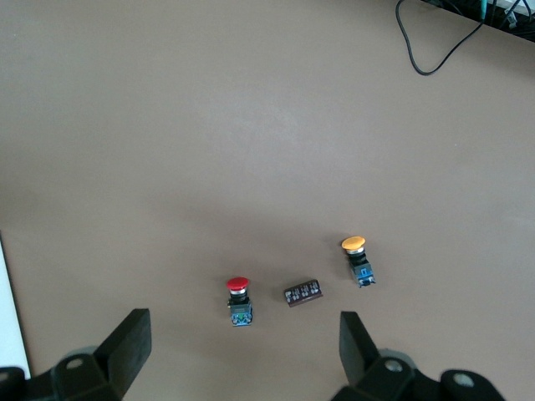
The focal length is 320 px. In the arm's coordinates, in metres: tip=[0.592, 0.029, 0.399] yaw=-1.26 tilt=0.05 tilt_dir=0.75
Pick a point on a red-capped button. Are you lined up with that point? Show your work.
Red-capped button: at (238, 283)
Where the gripper would land: (266, 219)
Gap right in the image ≈ -0.048 m
Gap up in the image ≈ -0.106 m
Image right, in the arm's axes = (cos(yaw), sin(yaw)) = (cos(-1.26), sin(-1.26)) = (0.306, -0.952)
Image up, in the arm's axes = (-sin(yaw), cos(yaw)) = (0.952, 0.306)
Move = gap right × image right + gap up × image up = -0.048 × (0.306, -0.952) + (-0.106) × (0.952, 0.306) = (-0.116, 0.013) m
Goal = tip + move = (0.592, 0.029) + (-0.116, 0.013) = (0.476, 0.042) m
Distance to move = √((-0.116)² + 0.013²) = 0.117 m
Lined up (within 0.02 m)? 0.117 ≥ 0.02, so no
